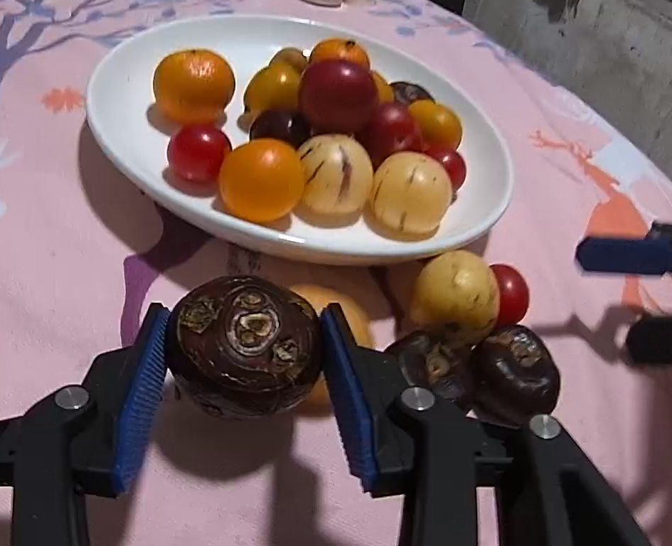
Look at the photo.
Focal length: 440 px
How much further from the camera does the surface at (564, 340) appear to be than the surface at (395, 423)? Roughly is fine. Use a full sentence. Relative to the camera, the surface at (564, 340) is deeper than the surface at (395, 423) by 5 in.
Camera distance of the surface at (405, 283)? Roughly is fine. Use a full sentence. The surface at (405, 283) has a depth from the camera of 8 in.
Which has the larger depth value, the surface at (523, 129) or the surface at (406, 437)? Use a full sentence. Of the two, the surface at (523, 129) and the surface at (406, 437), the farther is the surface at (523, 129).
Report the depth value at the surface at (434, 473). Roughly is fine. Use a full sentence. The camera is separated from the surface at (434, 473) by 3 in.
